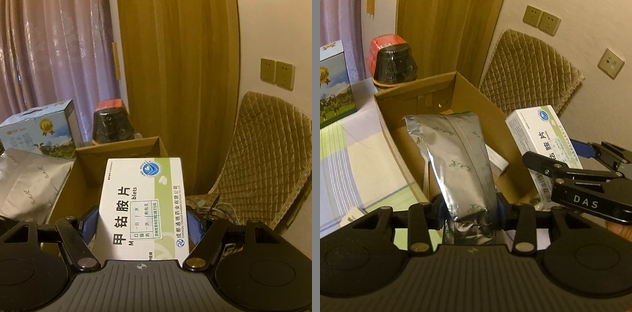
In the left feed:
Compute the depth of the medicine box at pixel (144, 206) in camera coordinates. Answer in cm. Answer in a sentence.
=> The medicine box at pixel (144, 206) sits about 12.9 cm away.
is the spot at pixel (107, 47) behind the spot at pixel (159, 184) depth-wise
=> yep
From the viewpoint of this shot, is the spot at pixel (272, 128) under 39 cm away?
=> nope
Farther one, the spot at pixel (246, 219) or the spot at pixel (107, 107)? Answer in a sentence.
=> The spot at pixel (246, 219) is further away.
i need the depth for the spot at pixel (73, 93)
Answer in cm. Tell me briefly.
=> 132.4 cm.
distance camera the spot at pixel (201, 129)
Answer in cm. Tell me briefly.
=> 82.0 cm from the camera.
